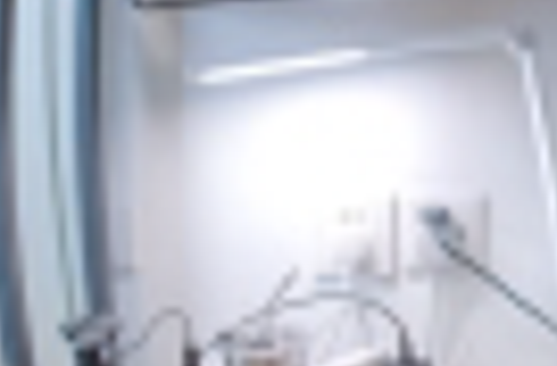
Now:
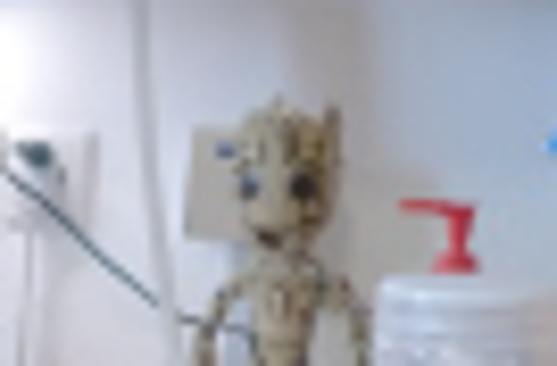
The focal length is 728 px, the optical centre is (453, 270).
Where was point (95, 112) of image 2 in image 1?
[484, 178]
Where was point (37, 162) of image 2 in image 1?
[438, 224]
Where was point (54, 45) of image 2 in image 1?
[435, 123]
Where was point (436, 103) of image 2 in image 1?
out of view
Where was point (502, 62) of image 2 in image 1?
out of view
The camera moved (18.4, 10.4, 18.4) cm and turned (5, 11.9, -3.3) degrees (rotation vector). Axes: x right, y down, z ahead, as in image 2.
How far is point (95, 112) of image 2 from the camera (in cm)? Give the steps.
In image 1: (484, 178)
Lens distortion: too large to triangulate
Depth ≈ 55.4 cm
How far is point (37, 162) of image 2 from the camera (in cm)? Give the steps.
In image 1: (438, 224)
Lens distortion: too large to triangulate
Depth ≈ 53.7 cm
